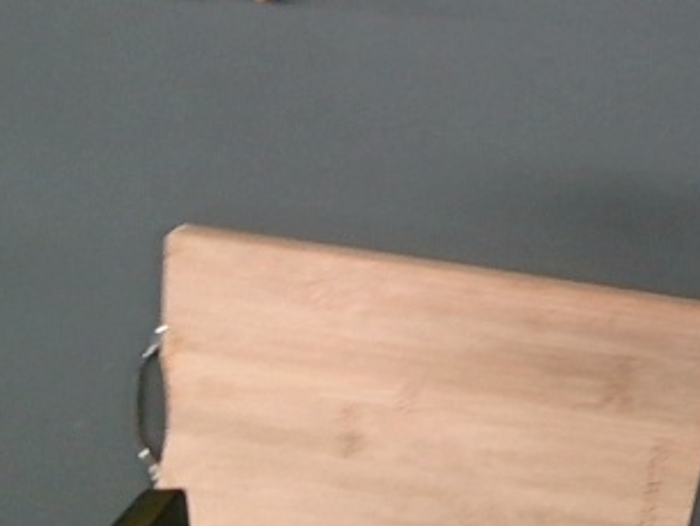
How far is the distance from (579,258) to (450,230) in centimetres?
7.6

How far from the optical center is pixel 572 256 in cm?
50.3

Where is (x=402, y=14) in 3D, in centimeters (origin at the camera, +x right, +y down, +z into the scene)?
(2.9, -13.5, 48.0)

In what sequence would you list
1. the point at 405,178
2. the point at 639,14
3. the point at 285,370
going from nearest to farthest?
the point at 639,14 → the point at 405,178 → the point at 285,370

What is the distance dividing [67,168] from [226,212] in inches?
3.73

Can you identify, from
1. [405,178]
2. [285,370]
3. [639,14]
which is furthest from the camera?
[285,370]

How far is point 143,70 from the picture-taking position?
52.0cm

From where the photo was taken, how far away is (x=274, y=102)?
51.1 centimetres

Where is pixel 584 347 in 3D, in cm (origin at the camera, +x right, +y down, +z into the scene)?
(13.6, 5.0, 50.9)

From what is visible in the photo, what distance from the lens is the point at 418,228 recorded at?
51.6 cm

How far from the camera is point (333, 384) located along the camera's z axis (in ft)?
1.80

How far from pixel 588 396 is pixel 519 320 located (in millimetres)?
63

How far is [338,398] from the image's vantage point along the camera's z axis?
551 millimetres

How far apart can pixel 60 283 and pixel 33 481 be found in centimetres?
13.9

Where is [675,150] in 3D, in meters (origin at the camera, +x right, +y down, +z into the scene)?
(0.181, -0.062, 0.472)

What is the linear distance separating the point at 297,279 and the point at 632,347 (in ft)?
0.65

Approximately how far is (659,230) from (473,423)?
0.527 feet

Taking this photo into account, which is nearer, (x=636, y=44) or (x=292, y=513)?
(x=636, y=44)

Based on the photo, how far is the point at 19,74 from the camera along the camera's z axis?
0.54 meters

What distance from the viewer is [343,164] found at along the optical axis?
1.687 ft

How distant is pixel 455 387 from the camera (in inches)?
20.99

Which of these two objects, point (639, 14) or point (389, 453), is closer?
point (639, 14)
